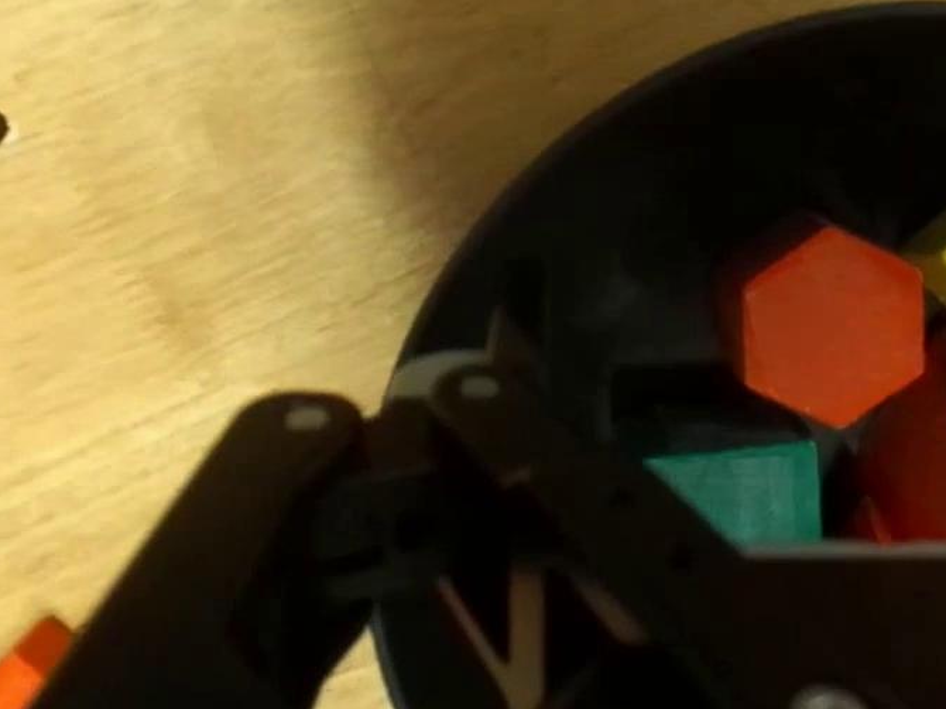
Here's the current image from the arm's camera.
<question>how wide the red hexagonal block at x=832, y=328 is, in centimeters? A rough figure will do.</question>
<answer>4</answer>
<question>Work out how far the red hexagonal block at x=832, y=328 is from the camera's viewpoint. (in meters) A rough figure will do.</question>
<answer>0.19</answer>
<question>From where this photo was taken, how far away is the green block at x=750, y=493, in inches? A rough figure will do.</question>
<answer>8</answer>
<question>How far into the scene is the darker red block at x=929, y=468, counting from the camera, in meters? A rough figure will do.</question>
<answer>0.21</answer>
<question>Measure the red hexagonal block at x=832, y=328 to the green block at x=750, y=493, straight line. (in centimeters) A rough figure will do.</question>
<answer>4</answer>
